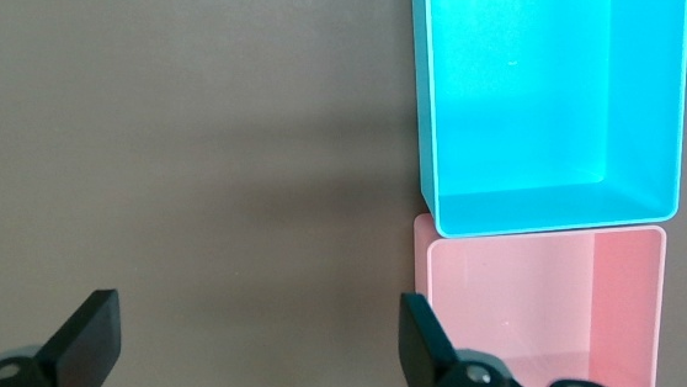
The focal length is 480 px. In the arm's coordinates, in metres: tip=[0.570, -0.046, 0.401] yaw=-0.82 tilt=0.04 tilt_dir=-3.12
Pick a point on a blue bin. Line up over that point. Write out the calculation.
Blue bin: pixel (429, 80)
Spot straight below the gripper: (292, 132)
Gap right in the image ≈ 0.134 m
Gap up in the image ≈ 0.063 m
Image right, in the arm's axes = (cos(yaw), sin(yaw)) = (cos(-0.82), sin(-0.82)) = (0.682, -0.731)
Image up, in the arm's axes = (-sin(yaw), cos(yaw)) = (0.731, 0.682)
Move = gap right · image right + gap up · image up = 0.134 · (0.682, -0.731) + 0.063 · (0.731, 0.682) = (0.137, -0.055) m
New position = tip + move = (0.570, -0.046) + (0.137, -0.055) = (0.707, -0.101) m
Length of the move = √(0.137² + (-0.055)²) = 0.148 m
Lined up already (within 0.02 m)? 0.148 ≥ 0.02, so no
